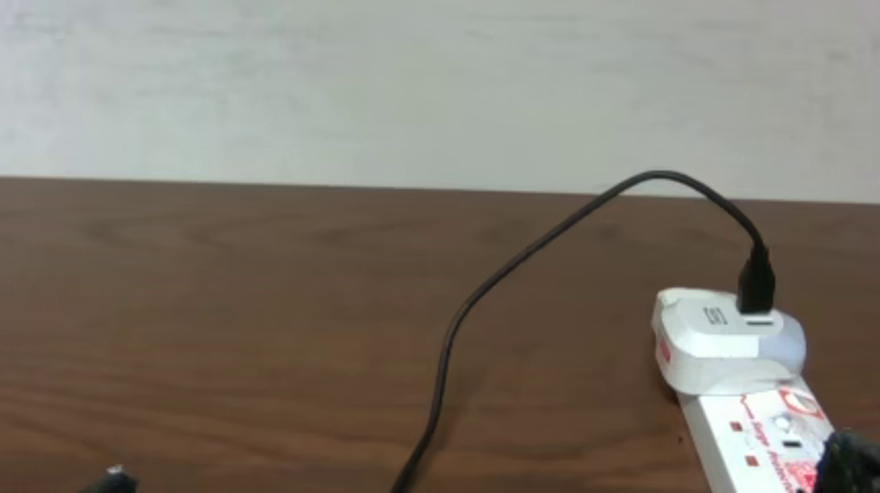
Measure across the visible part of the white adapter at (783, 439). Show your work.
True size: about 6.3 cm
Endpoints: (705, 470), (827, 422)
Apparent size = sqrt((827 - 705)^2 + (470 - 422)^2) = 131 px
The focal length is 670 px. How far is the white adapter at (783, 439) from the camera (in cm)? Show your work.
Depth = focal length * true size / apparent size = 670 * 6.3 / 131 = 32.2 cm
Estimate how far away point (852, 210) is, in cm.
58.1
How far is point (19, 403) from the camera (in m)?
0.366
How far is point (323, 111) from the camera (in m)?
0.594
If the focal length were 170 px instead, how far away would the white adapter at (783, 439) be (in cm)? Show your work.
Depth = focal length * true size / apparent size = 170 * 6.3 / 131 = 8.2 cm
